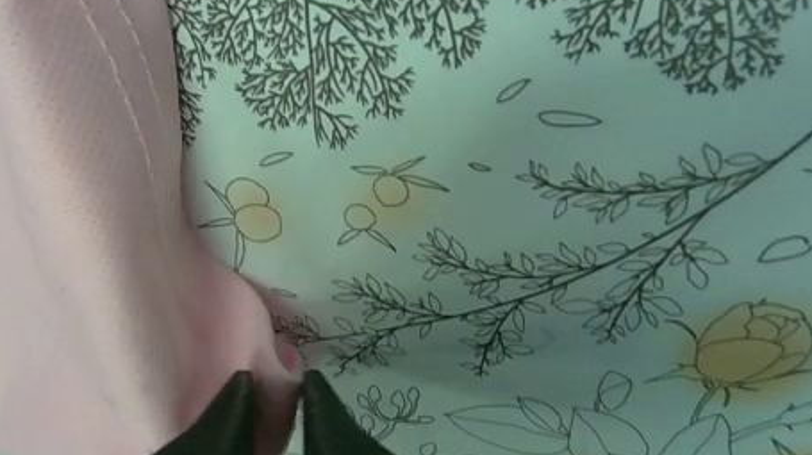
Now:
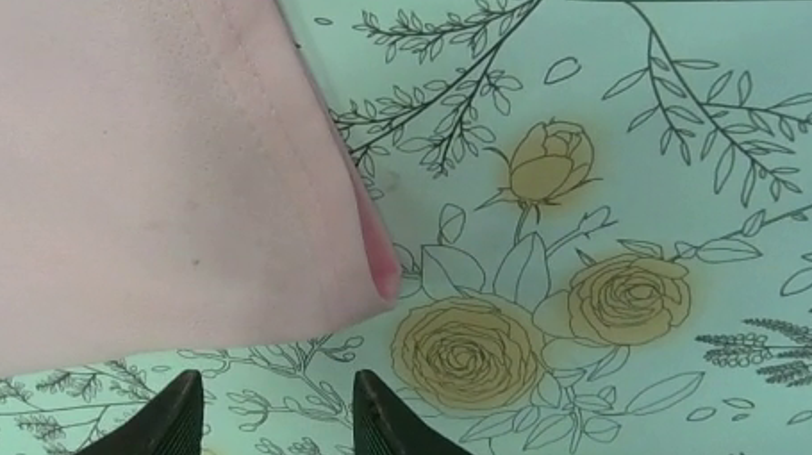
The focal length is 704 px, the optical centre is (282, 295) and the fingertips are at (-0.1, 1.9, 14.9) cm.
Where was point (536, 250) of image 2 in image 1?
[718, 433]
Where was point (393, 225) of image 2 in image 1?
[541, 383]
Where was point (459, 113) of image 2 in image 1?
[640, 280]
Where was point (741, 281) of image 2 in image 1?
out of view
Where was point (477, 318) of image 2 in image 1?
out of view
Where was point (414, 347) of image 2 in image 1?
out of view
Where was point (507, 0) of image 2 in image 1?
[721, 166]
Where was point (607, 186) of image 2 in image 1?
out of view
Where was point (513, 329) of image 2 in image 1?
out of view
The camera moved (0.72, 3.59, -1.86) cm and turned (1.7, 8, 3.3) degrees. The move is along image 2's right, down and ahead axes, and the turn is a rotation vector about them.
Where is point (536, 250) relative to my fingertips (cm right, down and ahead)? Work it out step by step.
In image 1: (718, 433)
Lens distortion: small
Without the rotation = (718, 433) rotated by (-1.7, -8, -3.3) degrees = (601, 423)
Disparity in y = 423 - 250 = 173 px
Pixels from centre = 423 - 295 = 128 px
Depth = (focal length × move down - pixels from centre × move ahead) / disparity = (704 × 3.59 - 128 × (-1.86)) / 173 = (2527.36 - (-238.08)) / 173 = 2765.44 / 173 = 16.0 cm
Right of the camera = (x - centre x) × depth / focal length = (536 - 282) × 16.0 / 704 = 5.8 cm
Down from the camera = (y - centre y) × depth / focal length = (250 - 295) × 16.0 / 704 = -1.0 cm
Offset = (right, down, depth) - fingertips = (5.8, -1.0, 16.0) - (-0.1, 1.9, 14.9) = (5.9, -2.9, 1.1) cm
Is that point where the fingertips would close? no
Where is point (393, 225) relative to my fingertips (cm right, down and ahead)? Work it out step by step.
In image 1: (541, 383)
Lens distortion: small
Without the rotation = (541, 383) rotated by (-1.7, -8, -3.3) degrees = (440, 389)
Disparity in y = 389 - 225 = 164 px
Pixels from centre = 389 - 295 = 94 px
Depth = (focal length × move down - pixels from centre × move ahead) / disparity = (704 × 3.59 - 94 × (-1.86)) / 164 = (2527.36 - (-174.84)) / 164 = 2702.2 / 164 = 16.5 cm
Right of the camera = (x - centre x) × depth / focal length = (393 - 282) × 16.5 / 704 = 2.6 cm
Down from the camera = (y - centre y) × depth / focal length = (225 - 295) × 16.5 / 704 = -1.6 cm
Offset = (right, down, depth) - fingertips = (2.6, -1.6, 16.5) - (-0.1, 1.9, 14.9) = (2.7, -3.5, 1.6) cm
Is that point where the fingertips would close? no
